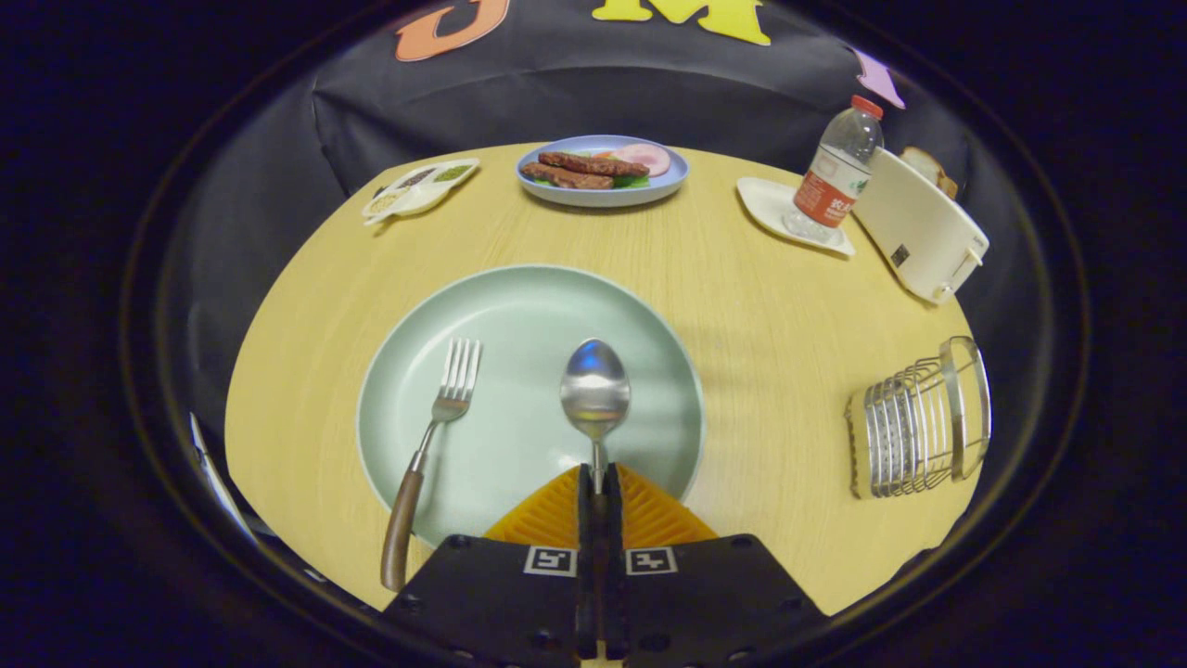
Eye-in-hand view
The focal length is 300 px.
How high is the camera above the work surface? Approximately 17.8 centimetres.
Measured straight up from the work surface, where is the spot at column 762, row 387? Approximately 0.0 centimetres.
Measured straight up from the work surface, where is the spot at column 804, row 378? Approximately 0.0 centimetres.
